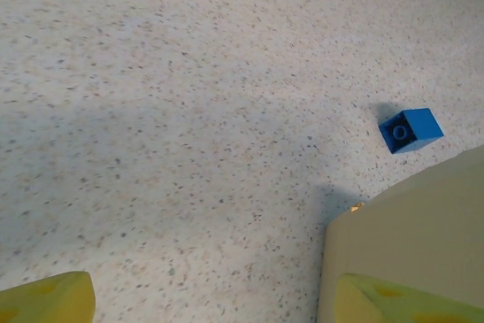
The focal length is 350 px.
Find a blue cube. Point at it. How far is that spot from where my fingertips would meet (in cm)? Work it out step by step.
Where the fingertips would meet: pixel (213, 290), depth: about 9.3 cm
Blue cube: pixel (411, 129), depth: about 31.6 cm
Forward = object depth - fingertip depth = 31.6 - 9.3 = 22.3 cm
Right of the fingertips: about 18.6 cm
Down from the fingertips: about -6.6 cm
Total distance = sqrt(forward^2 + right^2 + down^2) = sqrt(22.3^2 + 18.6^2 + (-6.6)^2) = 29.8 cm
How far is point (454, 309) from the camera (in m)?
0.069
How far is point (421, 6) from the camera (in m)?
0.487
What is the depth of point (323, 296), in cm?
24.2
